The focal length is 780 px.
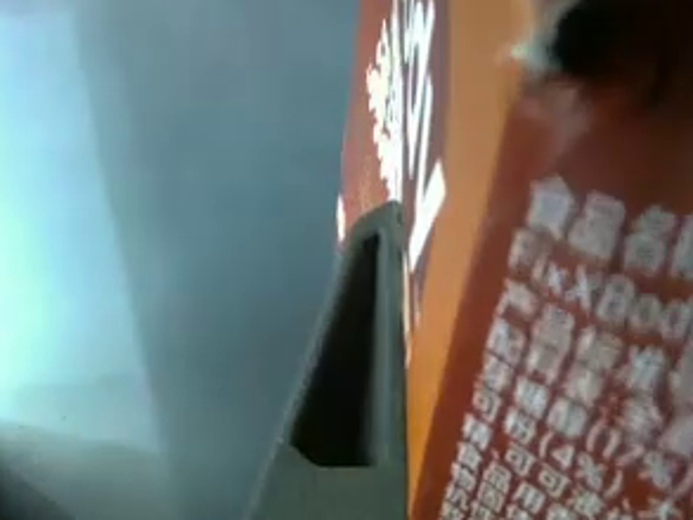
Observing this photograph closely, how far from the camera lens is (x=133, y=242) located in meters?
0.28

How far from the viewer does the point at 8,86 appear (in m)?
0.34

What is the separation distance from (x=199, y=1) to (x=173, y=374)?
19.4 centimetres

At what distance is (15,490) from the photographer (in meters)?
0.23

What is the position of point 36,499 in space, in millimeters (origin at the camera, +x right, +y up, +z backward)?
(-88, -68, -225)

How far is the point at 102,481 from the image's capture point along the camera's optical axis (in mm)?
225

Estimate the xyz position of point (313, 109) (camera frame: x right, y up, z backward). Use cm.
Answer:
(-1.3, 5.8, -30.5)

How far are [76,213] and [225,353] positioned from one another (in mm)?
90

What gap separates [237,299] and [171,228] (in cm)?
4.3

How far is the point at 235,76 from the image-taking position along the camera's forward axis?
0.32m

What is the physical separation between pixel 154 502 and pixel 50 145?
162mm

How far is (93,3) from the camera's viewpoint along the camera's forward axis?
1.218 feet

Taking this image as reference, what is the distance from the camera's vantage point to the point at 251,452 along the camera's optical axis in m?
0.22

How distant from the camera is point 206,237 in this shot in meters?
0.27

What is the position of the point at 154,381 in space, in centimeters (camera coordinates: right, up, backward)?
(-5.9, -3.8, -24.2)

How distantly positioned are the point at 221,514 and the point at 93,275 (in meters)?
0.10

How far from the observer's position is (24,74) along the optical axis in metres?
0.35

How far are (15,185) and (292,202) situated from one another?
111 mm
